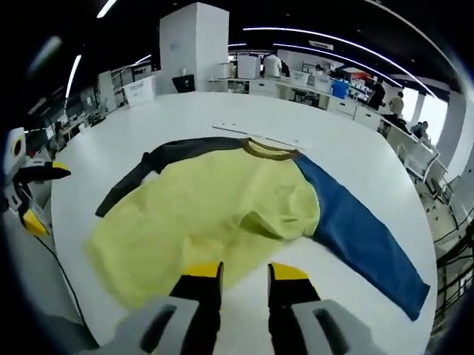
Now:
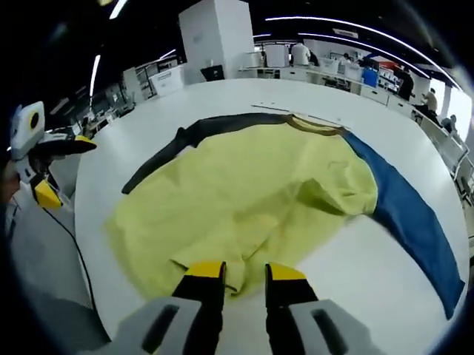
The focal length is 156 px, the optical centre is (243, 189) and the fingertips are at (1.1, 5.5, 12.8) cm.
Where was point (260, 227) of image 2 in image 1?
[209, 250]
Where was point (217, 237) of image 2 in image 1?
[177, 258]
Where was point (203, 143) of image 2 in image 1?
[165, 171]
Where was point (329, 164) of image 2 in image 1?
[276, 189]
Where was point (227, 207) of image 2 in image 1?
[184, 232]
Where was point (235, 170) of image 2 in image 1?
[192, 199]
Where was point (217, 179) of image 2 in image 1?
[175, 206]
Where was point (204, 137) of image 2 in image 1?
[166, 164]
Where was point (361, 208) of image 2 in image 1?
[301, 231]
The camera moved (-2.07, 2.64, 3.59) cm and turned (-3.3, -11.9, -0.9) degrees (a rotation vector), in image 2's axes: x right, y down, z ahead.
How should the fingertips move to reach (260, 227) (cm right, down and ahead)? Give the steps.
In image 1: (209, 250)
Lens distortion: too large to triangulate
Depth by eye ≈ 15.2 cm
Right of the camera = (x - centre x) × depth / focal length = (260 - 243) × 15.2 / 156 = 1.7 cm
Down from the camera = (y - centre y) × depth / focal length = (227 - 189) × 15.2 / 156 = 3.7 cm
From the fingertips = (right, down, depth) - fingertips = (1.7, 3.7, 15.2) - (1.1, 5.5, 12.8) = (0.6, -1.8, 2.4) cm
Would closing now pinch that exact spot? no
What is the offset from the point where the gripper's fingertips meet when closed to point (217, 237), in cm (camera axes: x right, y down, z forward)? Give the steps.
In image 1: (177, 258)
Lens distortion: too large to triangulate
Depth by eye ≈ 14.8 cm
Right of the camera ≈ -2.6 cm
Down from the camera ≈ 4.7 cm
From the fingertips = (right, down, depth) - fingertips = (-2.6, 4.7, 14.8) - (1.1, 5.5, 12.8) = (-3.7, -0.8, 2.0) cm
Would closing now pinch that exact spot? no
